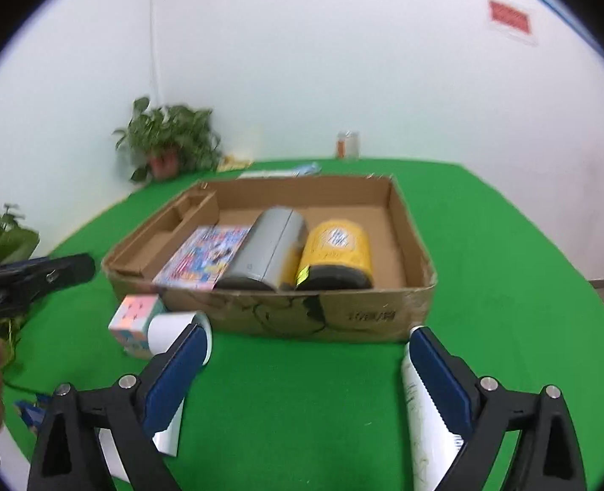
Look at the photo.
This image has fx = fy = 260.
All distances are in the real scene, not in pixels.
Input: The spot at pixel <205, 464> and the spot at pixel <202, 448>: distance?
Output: 1.8 centimetres.
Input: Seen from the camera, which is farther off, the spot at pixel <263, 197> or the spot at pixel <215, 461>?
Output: The spot at pixel <263, 197>.
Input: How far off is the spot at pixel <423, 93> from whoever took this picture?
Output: 86.6 centimetres.
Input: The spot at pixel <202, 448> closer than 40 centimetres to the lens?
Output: Yes.
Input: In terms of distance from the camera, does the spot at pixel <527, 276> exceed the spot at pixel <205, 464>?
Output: Yes.
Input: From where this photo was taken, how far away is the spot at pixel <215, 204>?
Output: 53.4 centimetres.
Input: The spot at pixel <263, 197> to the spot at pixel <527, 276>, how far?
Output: 57.3 centimetres.
